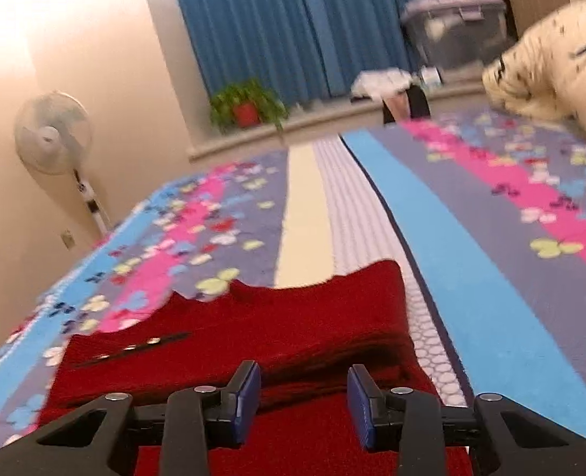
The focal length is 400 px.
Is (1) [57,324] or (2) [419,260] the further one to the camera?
(1) [57,324]

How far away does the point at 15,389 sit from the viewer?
0.499 m

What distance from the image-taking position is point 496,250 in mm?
515

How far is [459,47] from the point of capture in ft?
6.077

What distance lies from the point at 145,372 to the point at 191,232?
1.812 feet

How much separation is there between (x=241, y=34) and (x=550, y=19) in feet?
6.386

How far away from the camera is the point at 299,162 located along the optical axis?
50.77 inches

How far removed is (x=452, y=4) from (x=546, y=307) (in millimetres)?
1965

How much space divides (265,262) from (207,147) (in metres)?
1.573

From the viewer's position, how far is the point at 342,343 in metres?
0.339

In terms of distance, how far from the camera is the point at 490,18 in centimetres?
172.7

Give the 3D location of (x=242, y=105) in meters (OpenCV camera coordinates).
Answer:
(-0.284, -0.745, 2.167)

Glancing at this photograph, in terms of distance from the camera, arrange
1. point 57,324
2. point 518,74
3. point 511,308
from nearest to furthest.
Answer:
point 511,308
point 57,324
point 518,74

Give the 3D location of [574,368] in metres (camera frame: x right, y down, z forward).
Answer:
(0.254, 0.112, 0.285)

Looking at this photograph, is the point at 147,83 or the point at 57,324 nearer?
the point at 57,324

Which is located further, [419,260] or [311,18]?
[311,18]

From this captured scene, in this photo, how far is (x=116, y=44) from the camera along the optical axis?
1.851 metres

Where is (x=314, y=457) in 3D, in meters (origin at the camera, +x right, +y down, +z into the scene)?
(0.017, 0.172, 0.284)

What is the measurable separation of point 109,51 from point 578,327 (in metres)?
2.283

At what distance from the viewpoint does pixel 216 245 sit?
80.5 cm

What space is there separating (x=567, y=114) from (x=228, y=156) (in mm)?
1600

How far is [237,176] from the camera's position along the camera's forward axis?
1.342m

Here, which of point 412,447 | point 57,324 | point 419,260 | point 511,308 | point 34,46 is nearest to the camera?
point 412,447
